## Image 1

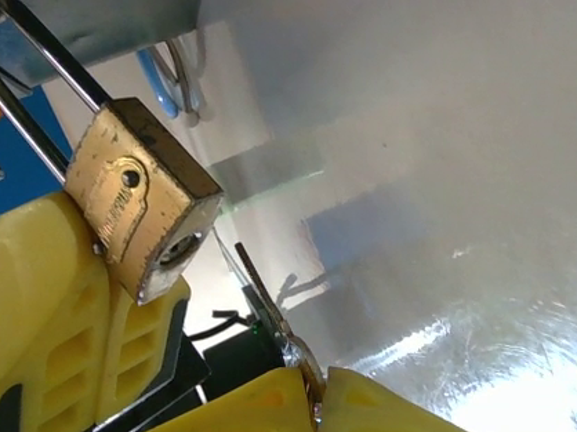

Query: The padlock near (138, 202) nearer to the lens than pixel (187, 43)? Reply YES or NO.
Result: YES
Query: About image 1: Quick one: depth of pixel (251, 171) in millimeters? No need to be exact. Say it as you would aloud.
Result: Two hundred forty-eight millimetres
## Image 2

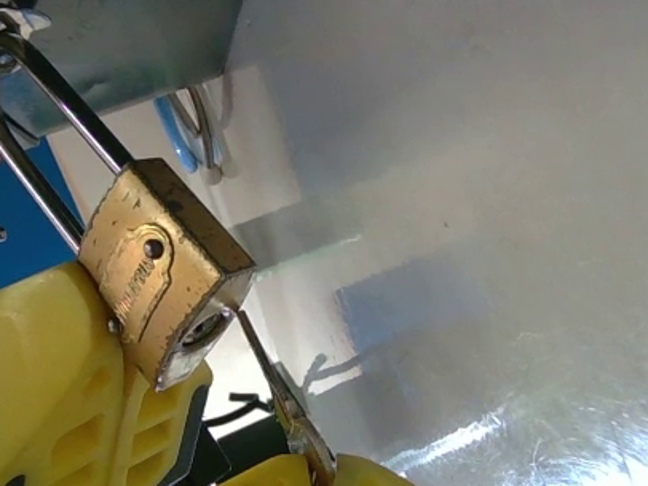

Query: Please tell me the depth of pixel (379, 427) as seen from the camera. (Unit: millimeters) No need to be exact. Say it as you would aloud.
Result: Two hundred thirteen millimetres
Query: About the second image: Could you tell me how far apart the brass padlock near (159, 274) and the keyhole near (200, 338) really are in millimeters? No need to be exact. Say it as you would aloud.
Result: Thirteen millimetres
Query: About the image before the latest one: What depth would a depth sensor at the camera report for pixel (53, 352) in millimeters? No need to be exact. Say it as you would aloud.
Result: One hundred ten millimetres
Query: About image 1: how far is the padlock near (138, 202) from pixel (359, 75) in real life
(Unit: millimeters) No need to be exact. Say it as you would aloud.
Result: Forty-six millimetres
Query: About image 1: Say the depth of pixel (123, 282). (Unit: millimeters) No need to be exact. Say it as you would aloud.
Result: One hundred seven millimetres
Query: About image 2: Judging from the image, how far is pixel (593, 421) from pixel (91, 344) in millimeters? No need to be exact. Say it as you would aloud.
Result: Seventy-seven millimetres
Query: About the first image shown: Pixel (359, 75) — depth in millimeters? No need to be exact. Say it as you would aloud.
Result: Ninety-three millimetres
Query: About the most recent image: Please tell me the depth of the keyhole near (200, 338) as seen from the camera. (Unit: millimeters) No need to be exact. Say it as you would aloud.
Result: One hundred six millimetres
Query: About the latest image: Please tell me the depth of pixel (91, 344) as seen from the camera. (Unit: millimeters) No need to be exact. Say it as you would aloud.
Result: One hundred three millimetres
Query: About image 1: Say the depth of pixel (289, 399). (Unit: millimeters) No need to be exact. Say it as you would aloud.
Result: Eighty millimetres
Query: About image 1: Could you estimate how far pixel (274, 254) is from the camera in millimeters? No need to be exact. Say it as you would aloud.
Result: Two hundred ninety-three millimetres
